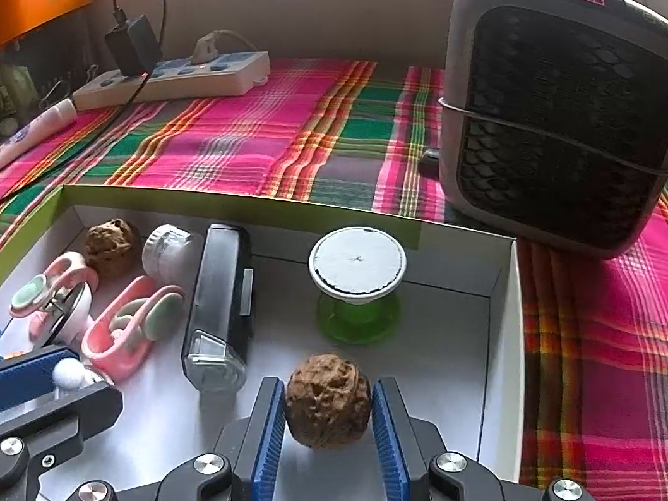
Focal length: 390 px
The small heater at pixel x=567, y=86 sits 11.6 centimetres from the camera.
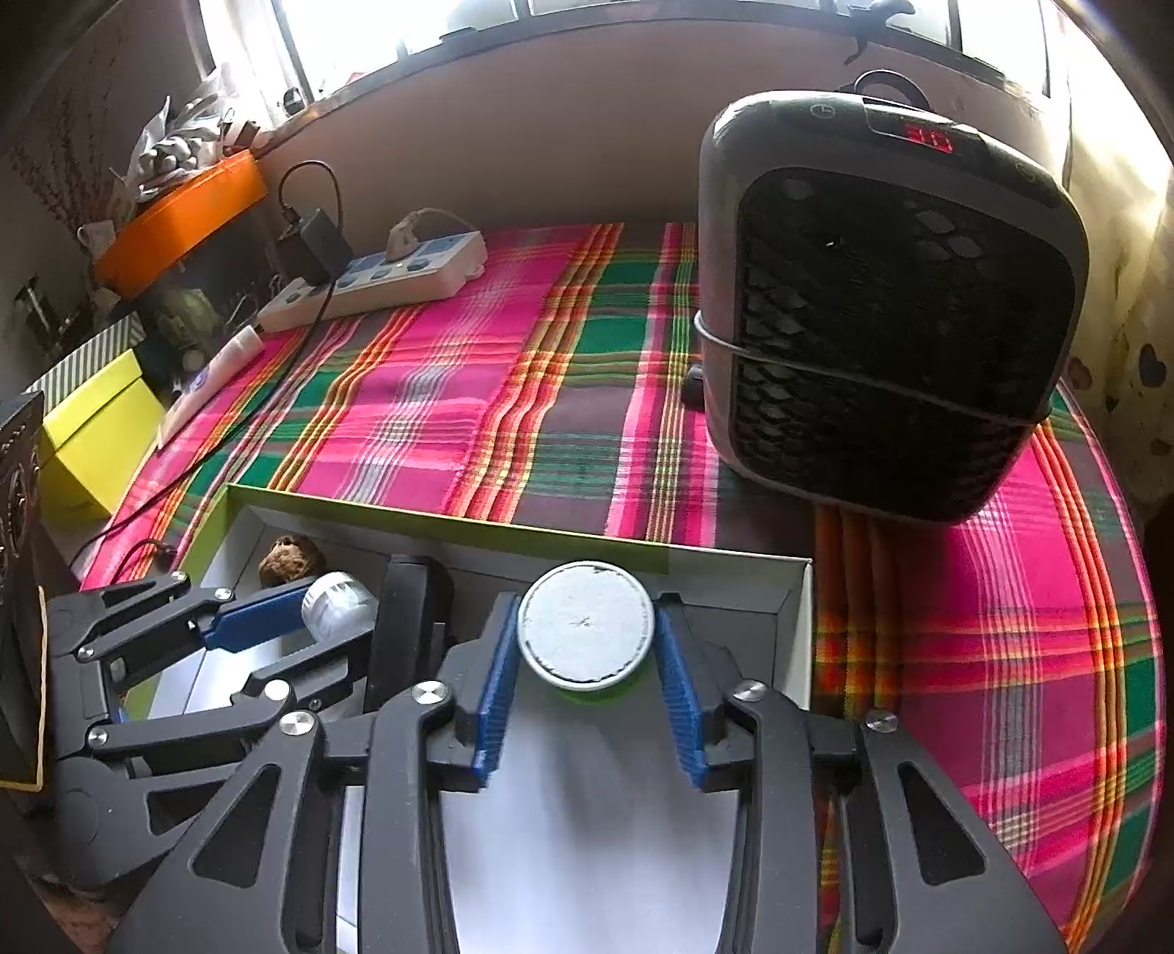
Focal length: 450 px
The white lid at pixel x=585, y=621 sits 10.8 centimetres from the camera.
